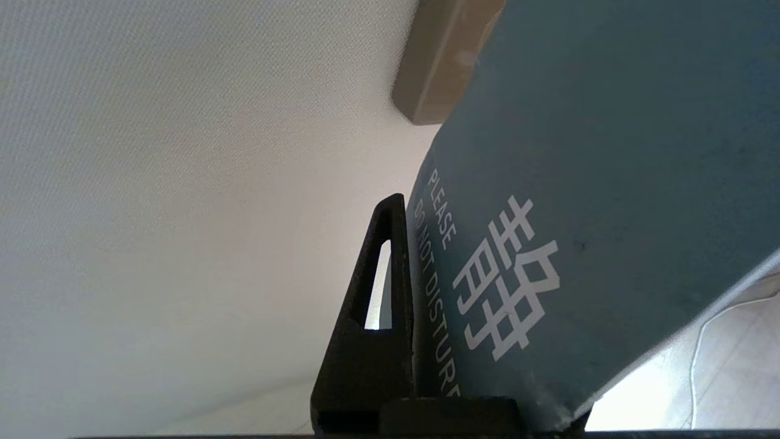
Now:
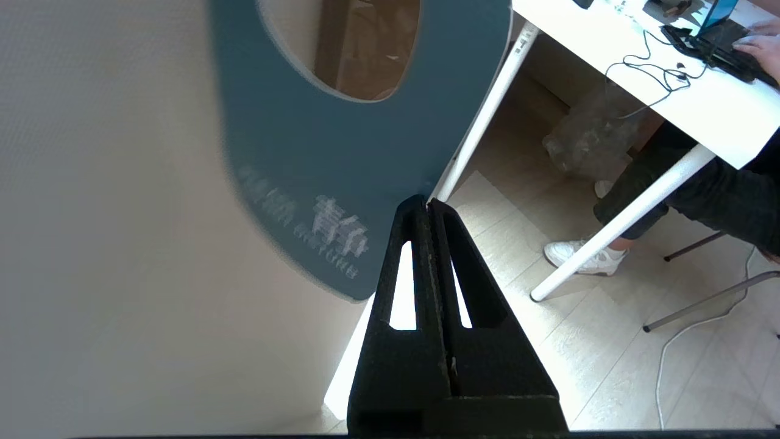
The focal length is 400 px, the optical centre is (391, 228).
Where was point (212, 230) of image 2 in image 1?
[280, 173]
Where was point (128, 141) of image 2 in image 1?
[201, 51]
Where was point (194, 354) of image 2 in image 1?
[242, 308]
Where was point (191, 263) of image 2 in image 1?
[252, 210]
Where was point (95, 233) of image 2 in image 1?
[154, 170]
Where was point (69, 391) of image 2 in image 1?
[120, 338]
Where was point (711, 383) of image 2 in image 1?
[750, 364]
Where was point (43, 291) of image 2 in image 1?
[97, 233]
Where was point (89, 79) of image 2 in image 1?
out of view
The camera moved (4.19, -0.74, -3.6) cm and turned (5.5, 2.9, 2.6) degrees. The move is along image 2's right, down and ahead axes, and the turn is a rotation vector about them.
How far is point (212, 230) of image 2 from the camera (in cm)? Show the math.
Same point in image 1: (280, 173)
Lens distortion: small
With the camera's turn undone = (280, 173) rotated by (-5.5, -2.9, -2.6) degrees = (257, 217)
Disparity in x = 257 - 212 = 45 px
Pixels from centre = 257 - 391 = -134 px
Depth = (focal length * move right - pixels from centre * move ahead) / disparity = (400 * 4.19 - (-134) * (-3.6)) / 45 = (1676 - 482.4) / 45 = 1193.6 / 45 = 26.5 cm
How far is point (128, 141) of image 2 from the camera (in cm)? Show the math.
Same point in image 1: (201, 51)
Lens distortion: small
With the camera's turn undone = (201, 51) rotated by (-5.5, -2.9, -2.6) degrees = (176, 100)
Disparity in x = 176 - 128 = 48 px
Pixels from centre = 176 - 391 = -215 px
Depth = (focal length * move right - pixels from centre * move ahead) / disparity = (400 * 4.19 - (-215) * (-3.6)) / 48 = (1676 - 774) / 48 = 902 / 48 = 18.8 cm
